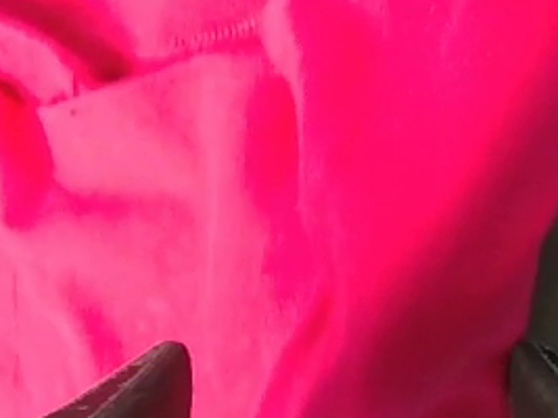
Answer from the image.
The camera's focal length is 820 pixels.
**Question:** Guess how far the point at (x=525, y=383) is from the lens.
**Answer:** 129 mm

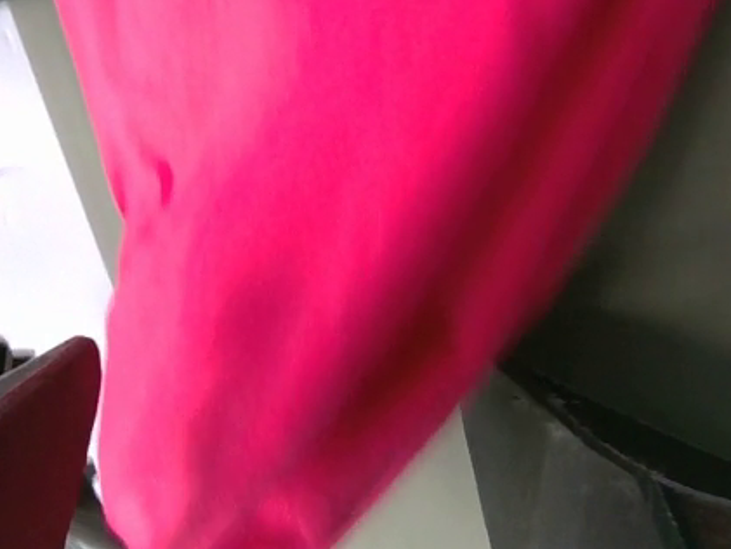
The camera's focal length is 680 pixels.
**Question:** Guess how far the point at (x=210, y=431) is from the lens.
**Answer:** 122 mm

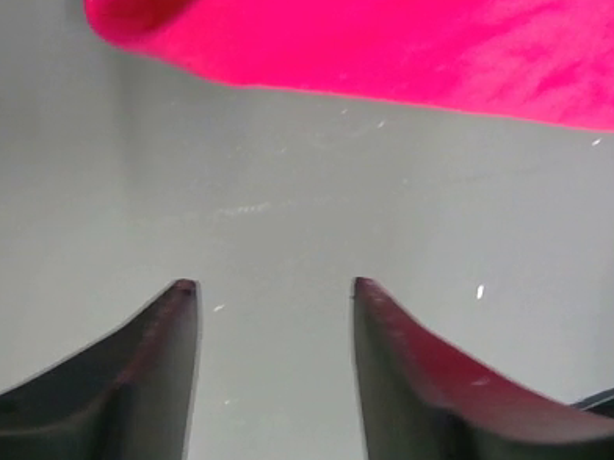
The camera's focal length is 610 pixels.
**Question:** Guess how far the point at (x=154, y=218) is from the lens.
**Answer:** 201 mm

